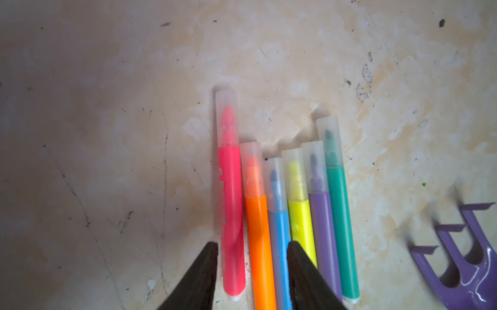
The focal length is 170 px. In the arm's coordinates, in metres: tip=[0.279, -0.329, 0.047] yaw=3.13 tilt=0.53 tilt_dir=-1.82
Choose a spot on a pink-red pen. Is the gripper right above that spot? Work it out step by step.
Pink-red pen: at (231, 214)
Going straight down, the gripper lands at: (245, 232)
Offset right in the picture ~ -0.010 m
Offset up in the picture ~ 0.014 m
Picture right, in the arm's axes = (cos(yaw), sin(yaw)) = (cos(3.13), sin(3.13)) = (-1.000, 0.012)
Picture up, in the arm's axes = (-sin(yaw), cos(yaw)) = (-0.012, -1.000)
Move = offset right * picture right + offset up * picture up = -0.010 * (-1.000, 0.012) + 0.014 * (-0.012, -1.000) = (0.010, -0.014) m
New position = tip + move = (0.279, -0.329) + (0.010, -0.014) = (0.289, -0.343) m
Length of the move = sqrt(0.010**2 + (-0.014)**2) = 0.017 m
Lined up (within 0.02 m)? 0.017 < 0.02, so yes
